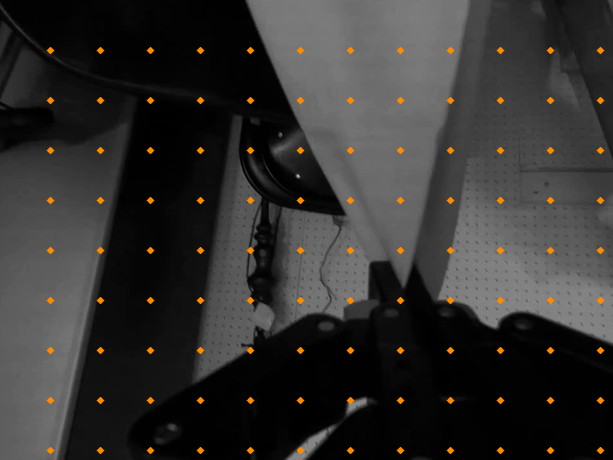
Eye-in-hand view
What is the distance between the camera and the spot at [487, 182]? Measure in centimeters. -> 125.7 centimeters
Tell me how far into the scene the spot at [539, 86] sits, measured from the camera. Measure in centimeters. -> 129.0 centimeters
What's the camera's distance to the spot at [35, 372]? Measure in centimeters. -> 86.3 centimeters
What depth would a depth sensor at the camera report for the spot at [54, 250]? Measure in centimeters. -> 93.1 centimeters
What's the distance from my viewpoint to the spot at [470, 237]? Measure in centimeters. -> 122.7 centimeters
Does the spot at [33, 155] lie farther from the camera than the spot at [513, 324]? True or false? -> True
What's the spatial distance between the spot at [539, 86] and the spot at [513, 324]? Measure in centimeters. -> 137.7 centimeters
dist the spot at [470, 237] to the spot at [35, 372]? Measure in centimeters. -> 102.6 centimeters
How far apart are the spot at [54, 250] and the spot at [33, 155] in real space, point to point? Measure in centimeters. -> 22.7 centimeters
